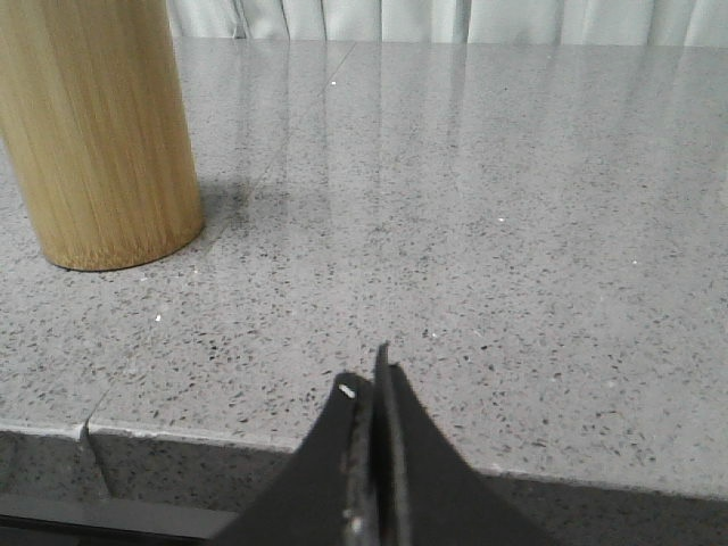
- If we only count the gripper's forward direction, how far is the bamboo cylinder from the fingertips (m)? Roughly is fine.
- 0.14 m
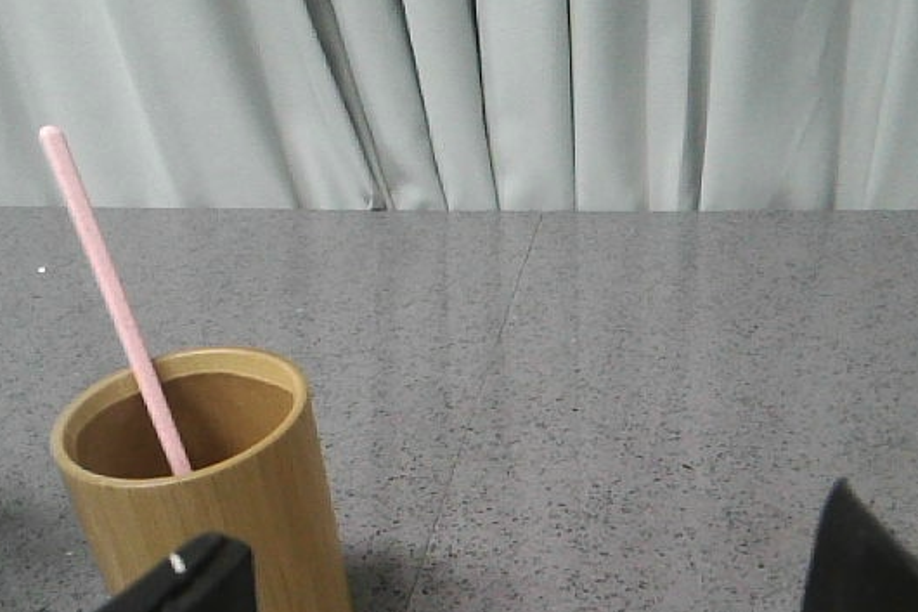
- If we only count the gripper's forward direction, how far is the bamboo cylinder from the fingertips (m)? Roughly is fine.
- 0.14 m
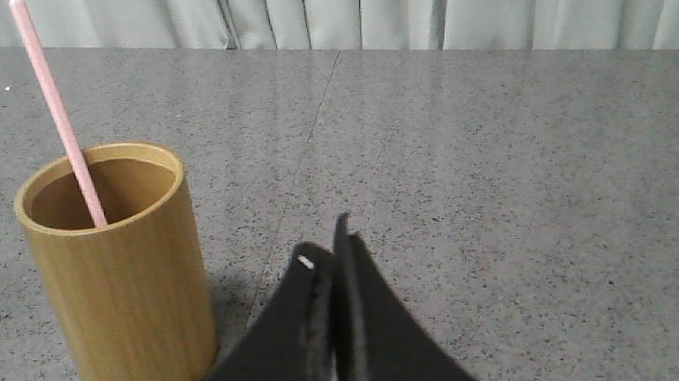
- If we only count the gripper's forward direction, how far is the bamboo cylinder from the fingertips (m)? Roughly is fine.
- 0.13 m
